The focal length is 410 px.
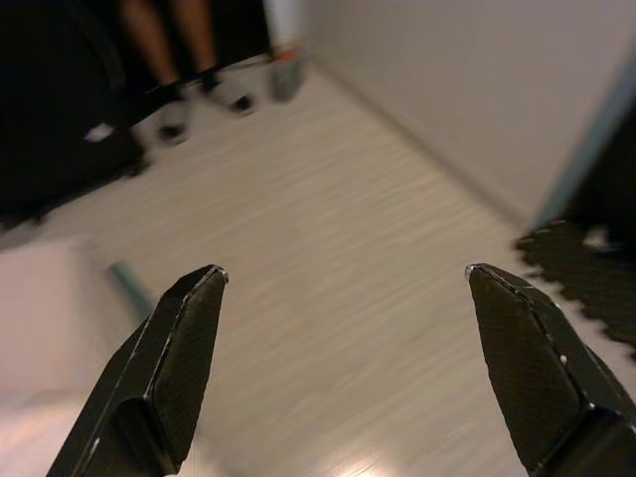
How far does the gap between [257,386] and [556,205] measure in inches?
31.89

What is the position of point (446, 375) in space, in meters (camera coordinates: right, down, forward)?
(0.253, 0.277, 0.839)

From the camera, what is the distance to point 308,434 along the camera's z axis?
0.82 metres

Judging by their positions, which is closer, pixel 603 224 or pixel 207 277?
pixel 207 277

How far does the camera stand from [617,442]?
6.3 cm

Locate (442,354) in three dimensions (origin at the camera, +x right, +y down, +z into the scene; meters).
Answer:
(0.251, 0.240, 0.860)

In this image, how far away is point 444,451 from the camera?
2.534 ft

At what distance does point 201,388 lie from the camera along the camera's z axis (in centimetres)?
8.9

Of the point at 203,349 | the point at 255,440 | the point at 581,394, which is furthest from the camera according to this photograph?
the point at 255,440

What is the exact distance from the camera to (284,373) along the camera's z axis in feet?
2.89

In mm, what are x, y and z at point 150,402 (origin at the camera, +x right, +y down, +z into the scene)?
(-28, 27, 66)

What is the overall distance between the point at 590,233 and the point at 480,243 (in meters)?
0.26

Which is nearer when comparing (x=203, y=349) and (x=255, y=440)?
(x=203, y=349)

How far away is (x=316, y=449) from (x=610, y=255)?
2.580 ft

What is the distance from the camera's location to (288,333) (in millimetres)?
926

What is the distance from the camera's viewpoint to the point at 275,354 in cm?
90.4

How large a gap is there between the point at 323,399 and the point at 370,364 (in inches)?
4.82

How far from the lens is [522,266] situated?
3.134 ft

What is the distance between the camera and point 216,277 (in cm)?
10.1

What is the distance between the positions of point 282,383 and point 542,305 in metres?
0.85

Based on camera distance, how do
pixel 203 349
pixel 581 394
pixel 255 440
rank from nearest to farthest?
1. pixel 581 394
2. pixel 203 349
3. pixel 255 440

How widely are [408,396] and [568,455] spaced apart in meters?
0.82
